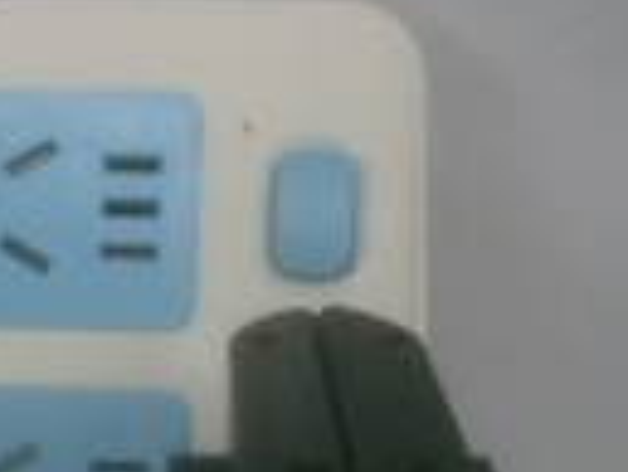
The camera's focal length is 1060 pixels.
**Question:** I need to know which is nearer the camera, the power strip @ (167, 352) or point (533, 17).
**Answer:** The power strip @ (167, 352) is the nearer one.

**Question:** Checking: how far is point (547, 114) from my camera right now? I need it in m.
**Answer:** 0.182 meters, roughly.

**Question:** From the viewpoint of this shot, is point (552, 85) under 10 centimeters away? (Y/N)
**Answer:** N

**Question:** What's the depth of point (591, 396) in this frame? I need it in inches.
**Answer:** Point (591, 396) sits about 6.7 inches away.

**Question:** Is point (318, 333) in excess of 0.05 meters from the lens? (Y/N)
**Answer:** Y

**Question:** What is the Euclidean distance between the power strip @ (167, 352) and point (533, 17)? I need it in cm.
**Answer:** The distance is about 8.9 centimeters.

